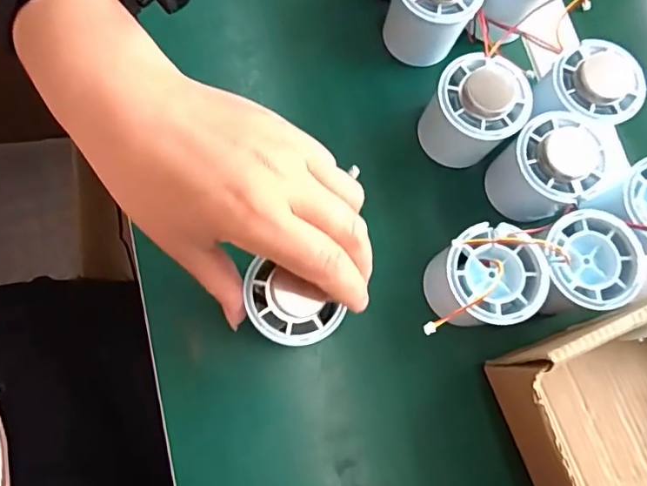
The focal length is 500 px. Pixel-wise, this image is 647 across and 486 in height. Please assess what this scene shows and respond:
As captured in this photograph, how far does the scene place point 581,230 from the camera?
296mm

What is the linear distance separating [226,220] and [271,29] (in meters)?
0.203

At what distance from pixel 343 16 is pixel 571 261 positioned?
227 mm

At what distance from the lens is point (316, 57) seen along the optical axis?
359 mm

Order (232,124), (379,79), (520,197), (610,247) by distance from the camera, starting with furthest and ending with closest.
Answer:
1. (379,79)
2. (520,197)
3. (610,247)
4. (232,124)

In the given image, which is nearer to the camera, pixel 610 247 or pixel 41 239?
pixel 610 247

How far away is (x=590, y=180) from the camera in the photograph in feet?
0.982

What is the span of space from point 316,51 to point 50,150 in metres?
0.882

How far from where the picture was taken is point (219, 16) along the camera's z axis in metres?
0.349

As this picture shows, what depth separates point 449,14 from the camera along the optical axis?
315 millimetres

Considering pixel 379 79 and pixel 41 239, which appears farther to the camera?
pixel 41 239

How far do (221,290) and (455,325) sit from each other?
0.152 m

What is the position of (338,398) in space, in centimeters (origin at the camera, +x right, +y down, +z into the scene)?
(0.9, 9.3, 30.4)

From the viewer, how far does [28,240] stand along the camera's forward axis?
1.004 meters

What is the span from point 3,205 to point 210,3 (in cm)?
84.2

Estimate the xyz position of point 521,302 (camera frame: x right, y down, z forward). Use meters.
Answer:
(0.107, 0.032, 0.281)

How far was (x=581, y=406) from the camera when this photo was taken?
1.031 feet

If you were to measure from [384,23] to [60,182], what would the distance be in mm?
846

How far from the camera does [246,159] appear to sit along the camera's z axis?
8.34 inches

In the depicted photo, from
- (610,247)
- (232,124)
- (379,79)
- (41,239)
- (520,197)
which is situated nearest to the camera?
(232,124)

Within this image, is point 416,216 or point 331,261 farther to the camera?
point 416,216

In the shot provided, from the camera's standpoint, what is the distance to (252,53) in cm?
35.0

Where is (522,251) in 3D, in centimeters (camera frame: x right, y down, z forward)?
(11.1, 0.5, 28.9)
